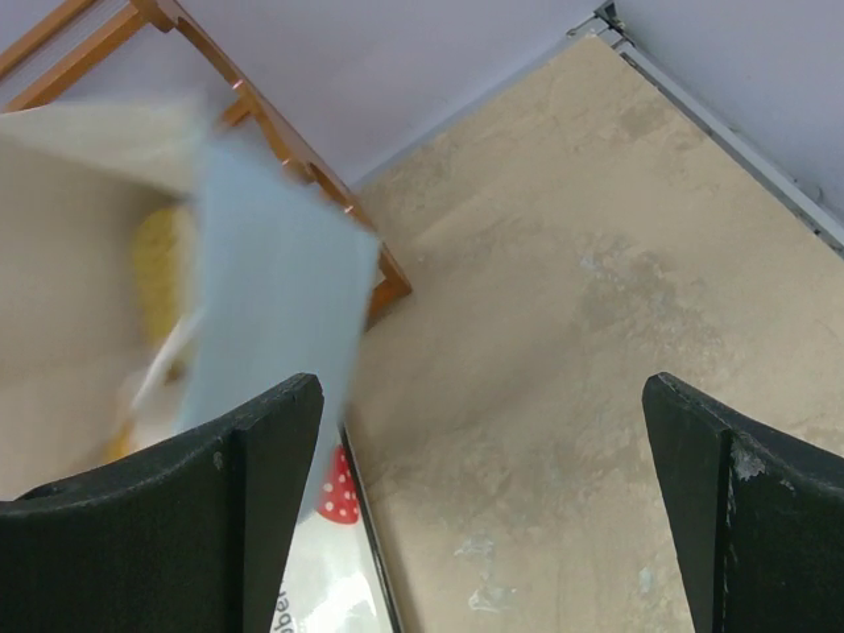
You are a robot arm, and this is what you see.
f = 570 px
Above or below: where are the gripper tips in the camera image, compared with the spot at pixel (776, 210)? below
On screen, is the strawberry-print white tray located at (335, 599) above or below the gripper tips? below
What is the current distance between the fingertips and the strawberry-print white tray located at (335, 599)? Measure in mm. 383 millimeters
